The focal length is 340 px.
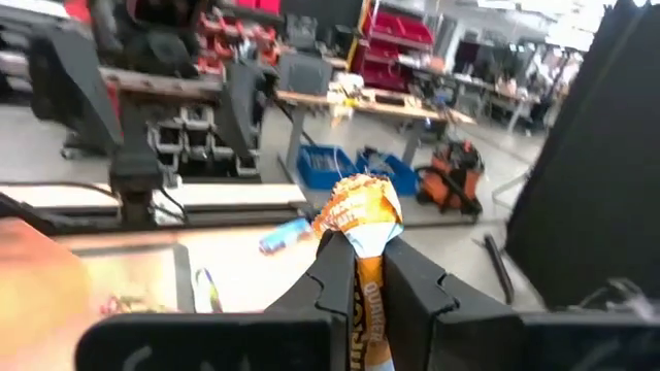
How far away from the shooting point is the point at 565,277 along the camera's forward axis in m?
2.00

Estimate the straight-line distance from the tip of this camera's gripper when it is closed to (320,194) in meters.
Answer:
2.68

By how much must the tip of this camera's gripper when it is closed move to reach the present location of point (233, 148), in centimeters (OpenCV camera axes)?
(-8.3, -4.7, 13.8)

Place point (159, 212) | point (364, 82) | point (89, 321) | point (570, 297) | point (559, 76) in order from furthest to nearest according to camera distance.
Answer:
point (559, 76) → point (364, 82) → point (570, 297) → point (159, 212) → point (89, 321)

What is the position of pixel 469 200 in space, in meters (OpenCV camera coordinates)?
(1.177, 0.111, 2.826)

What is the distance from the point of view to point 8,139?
2313 mm

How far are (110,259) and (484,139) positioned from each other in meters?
5.69

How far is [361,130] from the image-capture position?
14.036ft

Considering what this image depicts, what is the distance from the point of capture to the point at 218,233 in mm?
684

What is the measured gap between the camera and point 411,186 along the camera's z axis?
305.8 cm

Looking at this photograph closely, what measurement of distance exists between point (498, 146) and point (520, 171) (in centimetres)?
90.6

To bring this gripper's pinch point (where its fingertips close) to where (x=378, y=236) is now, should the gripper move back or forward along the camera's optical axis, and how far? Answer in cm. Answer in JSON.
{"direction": "back", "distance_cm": 1.8}

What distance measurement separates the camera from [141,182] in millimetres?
588

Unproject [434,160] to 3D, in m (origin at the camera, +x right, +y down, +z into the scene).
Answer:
(0.916, -0.240, 2.951)

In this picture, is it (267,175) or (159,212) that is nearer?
(159,212)

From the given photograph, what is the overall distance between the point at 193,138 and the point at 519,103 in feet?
18.17

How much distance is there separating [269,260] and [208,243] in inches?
4.86

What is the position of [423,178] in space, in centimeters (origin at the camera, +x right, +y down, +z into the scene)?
(83.9, -7.8, 303.8)

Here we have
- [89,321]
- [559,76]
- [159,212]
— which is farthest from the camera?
[559,76]

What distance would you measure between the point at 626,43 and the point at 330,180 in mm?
1991

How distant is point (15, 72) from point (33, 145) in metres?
2.87

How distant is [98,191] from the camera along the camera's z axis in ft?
2.32

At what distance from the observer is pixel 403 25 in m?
4.70

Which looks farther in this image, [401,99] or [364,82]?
[364,82]

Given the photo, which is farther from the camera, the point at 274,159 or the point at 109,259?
the point at 274,159

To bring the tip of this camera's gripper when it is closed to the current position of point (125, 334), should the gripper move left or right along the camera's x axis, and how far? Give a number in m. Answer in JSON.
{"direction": "left", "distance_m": 0.032}

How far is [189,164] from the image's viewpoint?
7.215 ft
